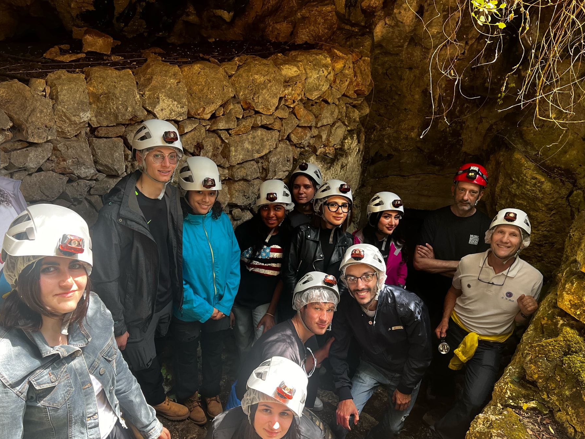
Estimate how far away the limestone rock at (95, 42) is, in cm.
376.6
